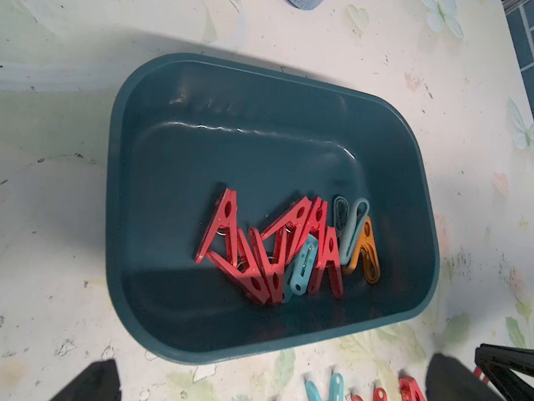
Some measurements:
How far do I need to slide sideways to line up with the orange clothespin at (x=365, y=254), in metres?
right: 0.09

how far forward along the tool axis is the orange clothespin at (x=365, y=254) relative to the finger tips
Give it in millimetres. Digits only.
180

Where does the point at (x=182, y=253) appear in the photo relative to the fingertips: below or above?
above

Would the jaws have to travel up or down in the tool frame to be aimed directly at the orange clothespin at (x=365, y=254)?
down

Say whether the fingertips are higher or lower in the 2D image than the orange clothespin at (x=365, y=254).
lower

